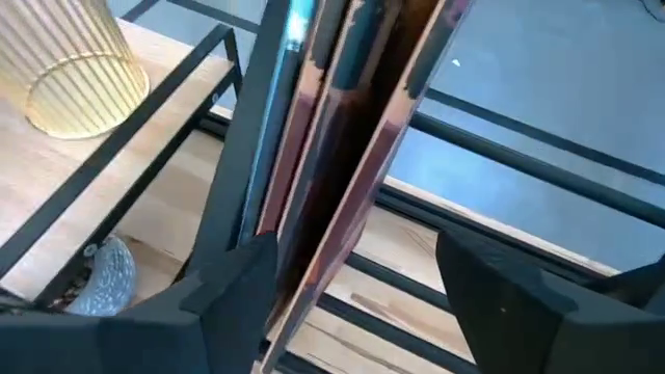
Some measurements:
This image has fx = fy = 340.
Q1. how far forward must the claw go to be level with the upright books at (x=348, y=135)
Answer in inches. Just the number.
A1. 1.4

